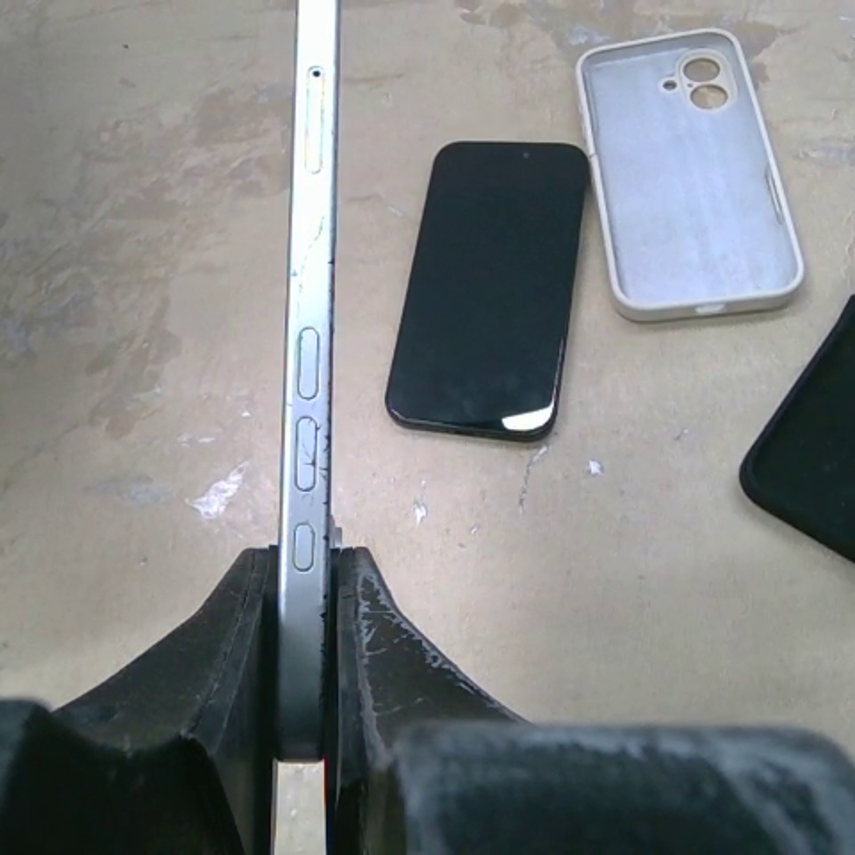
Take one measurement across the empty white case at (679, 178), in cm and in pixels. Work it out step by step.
True size ~ 7.7 cm
Opposite edges: (598, 192), (775, 162)
Size in pixels = sqrt((775 - 598)**2 + (192 - 162)**2) = 180 px
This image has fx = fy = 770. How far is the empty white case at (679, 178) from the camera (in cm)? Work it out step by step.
Distance from the camera = focal length * true size / size in pixels = 770 * 7.7 / 180 = 32.9 cm
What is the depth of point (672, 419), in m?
0.303
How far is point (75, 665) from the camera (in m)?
0.310
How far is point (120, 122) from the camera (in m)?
0.427
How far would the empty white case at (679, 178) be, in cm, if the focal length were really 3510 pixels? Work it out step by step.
Distance from the camera = focal length * true size / size in pixels = 3510 * 7.7 / 180 = 150.2 cm
